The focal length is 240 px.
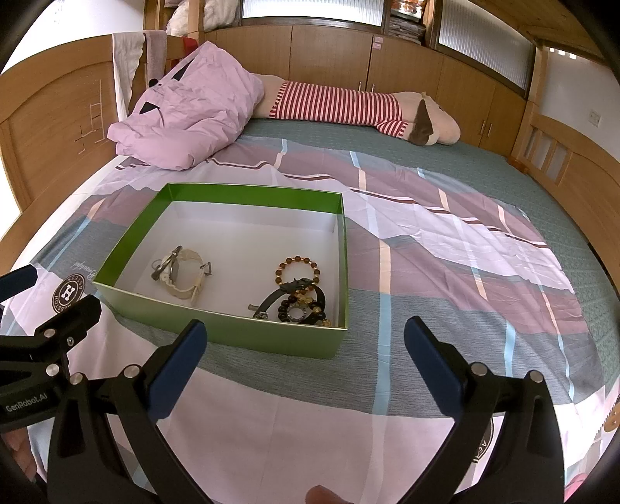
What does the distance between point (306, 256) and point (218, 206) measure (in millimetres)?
158

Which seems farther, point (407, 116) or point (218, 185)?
point (407, 116)

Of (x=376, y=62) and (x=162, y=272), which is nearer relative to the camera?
(x=162, y=272)

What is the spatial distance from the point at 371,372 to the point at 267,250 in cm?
21.0

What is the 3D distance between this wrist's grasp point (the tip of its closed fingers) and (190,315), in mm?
119

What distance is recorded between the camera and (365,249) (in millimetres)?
337

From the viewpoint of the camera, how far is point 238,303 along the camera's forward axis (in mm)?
269

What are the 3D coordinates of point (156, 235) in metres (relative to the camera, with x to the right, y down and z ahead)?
(-0.229, -0.025, 0.313)

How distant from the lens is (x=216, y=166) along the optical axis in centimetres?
51.5

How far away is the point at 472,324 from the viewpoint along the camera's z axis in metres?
0.251

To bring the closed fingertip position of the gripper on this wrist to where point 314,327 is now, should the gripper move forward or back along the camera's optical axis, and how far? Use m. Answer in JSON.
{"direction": "forward", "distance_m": 0.049}

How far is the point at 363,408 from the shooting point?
0.628 ft

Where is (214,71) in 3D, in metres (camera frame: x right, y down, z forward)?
(-0.294, -0.579, 0.561)

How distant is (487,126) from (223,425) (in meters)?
1.633

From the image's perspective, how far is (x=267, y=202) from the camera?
338 millimetres

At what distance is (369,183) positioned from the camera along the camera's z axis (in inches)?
19.41

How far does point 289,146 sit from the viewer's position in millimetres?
595

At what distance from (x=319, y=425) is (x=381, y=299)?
0.554 ft

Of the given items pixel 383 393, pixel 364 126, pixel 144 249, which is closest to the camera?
pixel 383 393

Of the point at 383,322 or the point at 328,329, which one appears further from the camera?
the point at 383,322

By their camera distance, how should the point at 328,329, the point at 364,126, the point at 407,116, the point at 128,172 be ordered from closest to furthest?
the point at 328,329 < the point at 128,172 < the point at 407,116 < the point at 364,126

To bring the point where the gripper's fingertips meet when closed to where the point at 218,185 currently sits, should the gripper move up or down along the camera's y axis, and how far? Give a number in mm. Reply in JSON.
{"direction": "up", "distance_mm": 134}

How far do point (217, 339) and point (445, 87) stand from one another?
1396 mm

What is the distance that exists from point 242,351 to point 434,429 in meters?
0.221

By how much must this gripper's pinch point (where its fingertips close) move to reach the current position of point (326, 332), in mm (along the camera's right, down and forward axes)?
(15, 27, 54)

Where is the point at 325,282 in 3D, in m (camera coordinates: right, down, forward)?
(0.024, 0.038, 0.298)

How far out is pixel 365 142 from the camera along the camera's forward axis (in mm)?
718
